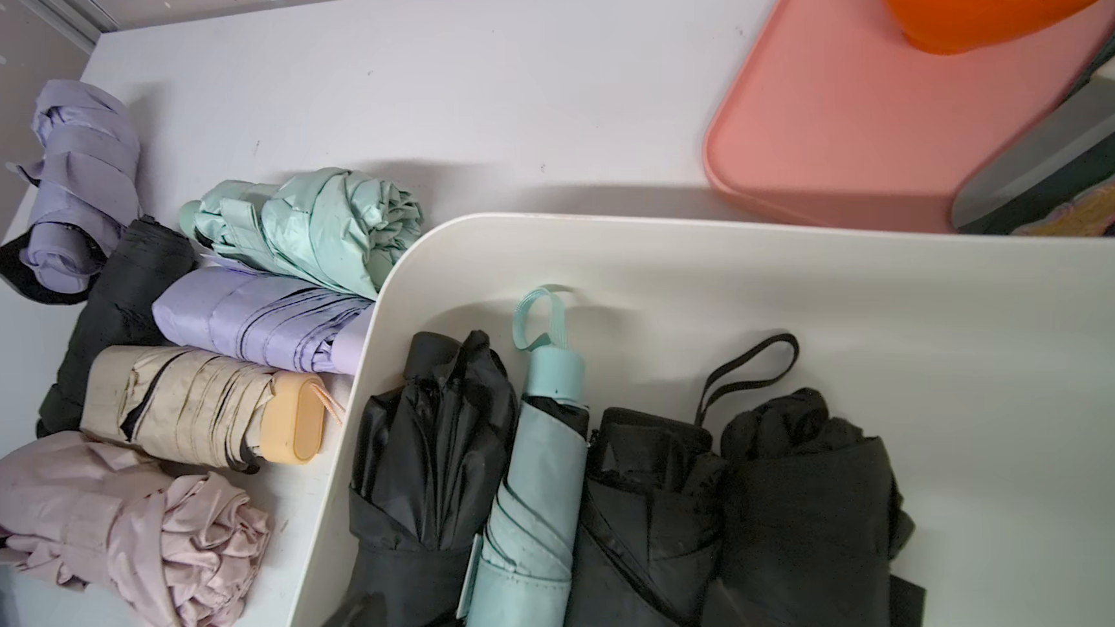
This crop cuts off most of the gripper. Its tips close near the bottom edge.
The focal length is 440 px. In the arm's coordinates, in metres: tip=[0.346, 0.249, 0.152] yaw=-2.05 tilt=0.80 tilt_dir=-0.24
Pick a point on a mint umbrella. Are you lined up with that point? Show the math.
Mint umbrella: at (521, 516)
Going straight down, the gripper lands at: (593, 567)
Offset right in the picture ≈ -0.027 m
Offset up in the picture ≈ 0.017 m
Picture right, in the arm's axes = (cos(yaw), sin(yaw)) = (cos(-2.05), sin(-2.05)) = (-0.461, -0.887)
Picture up, in the arm's axes = (-sin(yaw), cos(yaw)) = (0.887, -0.461)
Move = offset right × picture right + offset up × picture up = -0.027 × (-0.461, -0.887) + 0.017 × (0.887, -0.461) = (0.028, 0.016) m
Goal = tip + move = (0.346, 0.249) + (0.028, 0.016) = (0.374, 0.265) m
Length of the move = √(0.028² + 0.016²) = 0.032 m
Lined up (within 0.02 m)? 0.032 ≥ 0.02, so no
